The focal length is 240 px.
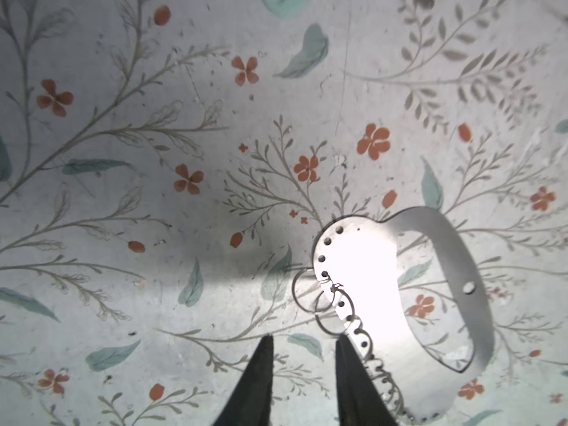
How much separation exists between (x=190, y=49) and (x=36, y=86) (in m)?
0.067

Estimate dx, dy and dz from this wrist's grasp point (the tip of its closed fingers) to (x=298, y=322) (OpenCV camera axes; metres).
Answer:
(0.002, 0.009, 0.045)

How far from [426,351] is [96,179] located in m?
0.205

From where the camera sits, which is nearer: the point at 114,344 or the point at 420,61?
the point at 420,61

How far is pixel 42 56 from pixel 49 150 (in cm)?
3.6

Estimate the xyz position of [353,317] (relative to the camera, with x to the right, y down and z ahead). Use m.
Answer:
(0.042, 0.058, 0.139)

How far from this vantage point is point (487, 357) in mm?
147

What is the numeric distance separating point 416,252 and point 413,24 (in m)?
0.107

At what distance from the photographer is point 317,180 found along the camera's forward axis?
0.121 metres

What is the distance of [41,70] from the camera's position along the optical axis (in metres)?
0.110

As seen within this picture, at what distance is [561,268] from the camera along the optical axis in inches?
5.26

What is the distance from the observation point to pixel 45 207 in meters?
0.123

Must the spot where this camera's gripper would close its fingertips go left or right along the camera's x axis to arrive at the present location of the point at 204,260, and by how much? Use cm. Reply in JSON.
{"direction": "left", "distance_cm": 4.8}

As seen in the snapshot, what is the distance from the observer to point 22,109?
0.114m

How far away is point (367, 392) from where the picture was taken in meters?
0.065

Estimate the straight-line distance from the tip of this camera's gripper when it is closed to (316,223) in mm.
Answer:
57

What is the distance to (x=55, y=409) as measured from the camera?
14.8 cm

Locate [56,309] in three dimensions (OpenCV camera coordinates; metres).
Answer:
(-0.118, 0.047, 0.135)

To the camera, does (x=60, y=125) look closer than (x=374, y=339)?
Yes

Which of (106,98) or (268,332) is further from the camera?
(268,332)

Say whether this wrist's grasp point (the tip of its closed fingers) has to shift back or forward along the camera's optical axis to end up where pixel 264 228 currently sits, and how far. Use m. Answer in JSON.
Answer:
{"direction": "forward", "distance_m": 0.033}

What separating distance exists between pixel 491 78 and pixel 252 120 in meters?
0.120

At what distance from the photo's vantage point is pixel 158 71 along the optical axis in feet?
0.363

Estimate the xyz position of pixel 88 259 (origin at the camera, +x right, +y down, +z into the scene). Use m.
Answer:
(-0.098, 0.022, 0.129)

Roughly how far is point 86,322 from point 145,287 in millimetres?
37
